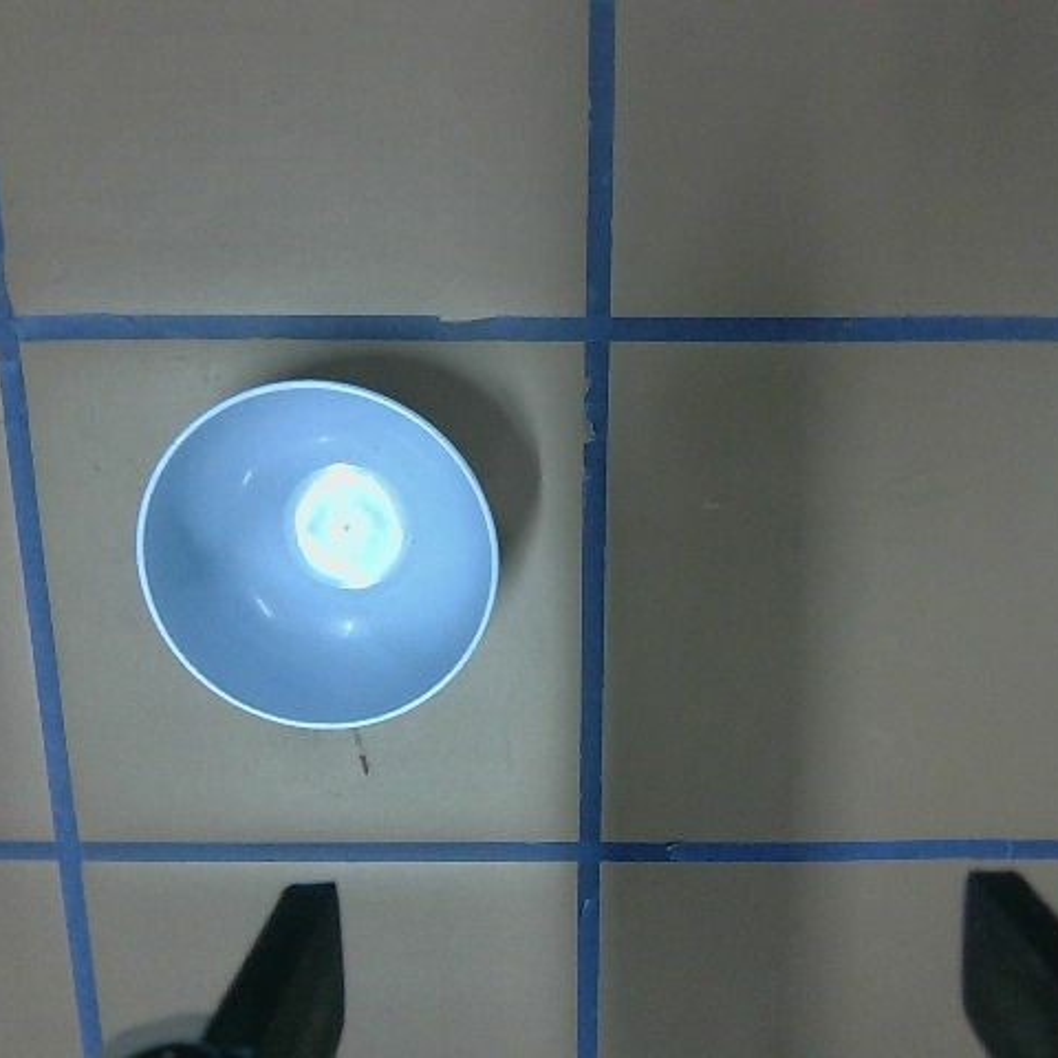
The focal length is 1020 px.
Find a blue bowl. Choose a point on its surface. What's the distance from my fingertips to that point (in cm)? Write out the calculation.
Where the fingertips would meet: at (645, 899), depth ≈ 16.0 cm
Blue bowl: at (322, 563), depth ≈ 43.6 cm
Forward = object depth - fingertip depth = 43.6 - 16.0 = 27.6 cm
Right of the fingertips ≈ -11.6 cm
Down from the fingertips ≈ -4.5 cm
Distance = sqrt(forward^2 + right^2 + down^2) = sqrt(27.6^2 + (-11.6)^2 + (-4.5)^2) = 30.3 cm
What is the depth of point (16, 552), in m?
0.440
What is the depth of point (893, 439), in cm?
42.9
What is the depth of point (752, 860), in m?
0.477
